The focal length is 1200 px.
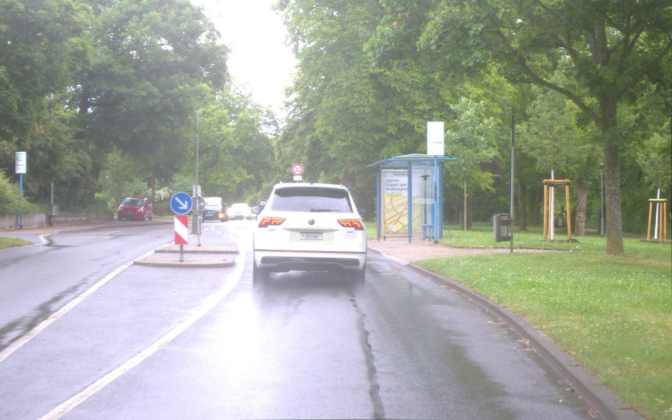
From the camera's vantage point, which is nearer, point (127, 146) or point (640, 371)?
point (640, 371)

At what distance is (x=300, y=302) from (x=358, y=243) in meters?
1.25

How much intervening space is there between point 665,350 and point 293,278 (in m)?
8.04

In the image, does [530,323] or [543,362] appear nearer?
[543,362]

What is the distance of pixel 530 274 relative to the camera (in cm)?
2012

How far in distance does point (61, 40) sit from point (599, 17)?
15.2 metres

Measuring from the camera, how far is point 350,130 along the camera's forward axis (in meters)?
48.0

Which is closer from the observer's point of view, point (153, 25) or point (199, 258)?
point (199, 258)

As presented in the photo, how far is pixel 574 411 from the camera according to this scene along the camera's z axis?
28.5 feet

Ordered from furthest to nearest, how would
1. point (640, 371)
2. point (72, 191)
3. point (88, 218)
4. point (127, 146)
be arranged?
point (127, 146) > point (88, 218) > point (72, 191) > point (640, 371)

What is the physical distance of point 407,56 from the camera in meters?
24.7

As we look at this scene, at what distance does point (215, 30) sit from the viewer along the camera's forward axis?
67.1 m

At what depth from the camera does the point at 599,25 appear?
22.2 m

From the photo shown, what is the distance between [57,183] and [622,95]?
40.2m

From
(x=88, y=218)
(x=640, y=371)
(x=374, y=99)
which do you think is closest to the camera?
(x=640, y=371)

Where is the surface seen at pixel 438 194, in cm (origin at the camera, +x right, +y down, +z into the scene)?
(317, -35, 3637)

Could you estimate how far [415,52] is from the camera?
2505 centimetres

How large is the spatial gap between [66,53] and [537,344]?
22.0 meters

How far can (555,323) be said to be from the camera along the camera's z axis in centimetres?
1305

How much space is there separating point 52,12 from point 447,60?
10.9 metres

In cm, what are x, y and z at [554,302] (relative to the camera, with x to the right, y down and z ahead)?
(280, 121, 1518)

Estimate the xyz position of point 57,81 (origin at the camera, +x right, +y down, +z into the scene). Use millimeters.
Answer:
(-7179, -3225, 31183)

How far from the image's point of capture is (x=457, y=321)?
47.5 ft
